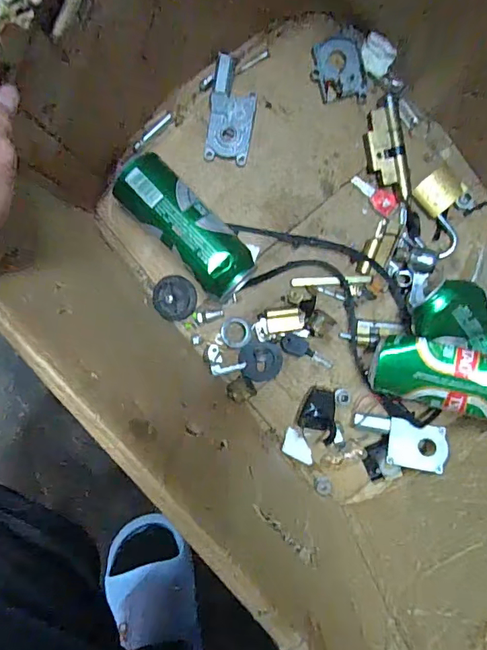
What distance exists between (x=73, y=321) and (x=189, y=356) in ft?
0.737

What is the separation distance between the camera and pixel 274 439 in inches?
21.59

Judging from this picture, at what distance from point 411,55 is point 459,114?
80mm

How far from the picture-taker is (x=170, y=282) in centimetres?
51.5

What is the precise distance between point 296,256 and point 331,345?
0.371 feet

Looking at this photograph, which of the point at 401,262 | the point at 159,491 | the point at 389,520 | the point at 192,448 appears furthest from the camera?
the point at 401,262

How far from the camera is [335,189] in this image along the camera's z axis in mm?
523

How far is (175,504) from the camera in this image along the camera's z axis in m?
0.228

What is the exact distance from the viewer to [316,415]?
527mm

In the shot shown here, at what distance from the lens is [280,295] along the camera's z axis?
54.3 cm

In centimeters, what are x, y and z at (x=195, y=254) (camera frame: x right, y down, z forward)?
(-4.7, -6.9, 45.5)

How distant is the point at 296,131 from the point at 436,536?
434 mm

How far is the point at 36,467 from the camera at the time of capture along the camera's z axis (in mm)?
560

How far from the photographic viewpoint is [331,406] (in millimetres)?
526

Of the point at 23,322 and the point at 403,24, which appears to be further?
the point at 403,24

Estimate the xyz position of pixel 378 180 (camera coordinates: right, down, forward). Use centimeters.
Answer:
(15.6, -16.7, 53.3)

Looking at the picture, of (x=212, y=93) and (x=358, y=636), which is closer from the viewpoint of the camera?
(x=358, y=636)

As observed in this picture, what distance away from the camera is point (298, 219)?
0.528 meters

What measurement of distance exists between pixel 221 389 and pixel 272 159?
0.267 m

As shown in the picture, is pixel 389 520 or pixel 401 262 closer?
pixel 389 520

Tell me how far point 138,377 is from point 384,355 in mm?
271

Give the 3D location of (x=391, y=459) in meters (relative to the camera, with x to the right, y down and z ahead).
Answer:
(0.165, 0.150, 0.517)

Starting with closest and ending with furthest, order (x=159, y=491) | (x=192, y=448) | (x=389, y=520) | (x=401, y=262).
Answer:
(x=159, y=491)
(x=192, y=448)
(x=389, y=520)
(x=401, y=262)
